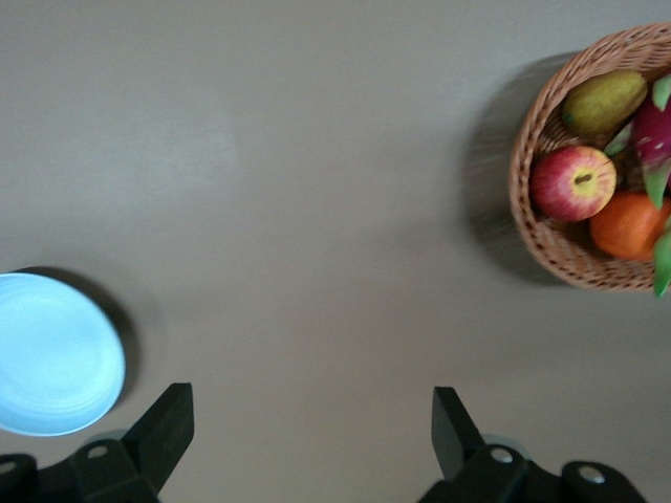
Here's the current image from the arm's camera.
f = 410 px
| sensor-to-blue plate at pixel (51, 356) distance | 46.8 centimeters. |
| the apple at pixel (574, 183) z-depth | 36.5 centimeters. |
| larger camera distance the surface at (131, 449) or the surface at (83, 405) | The surface at (83, 405). |
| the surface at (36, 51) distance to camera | 39.4 centimeters. |
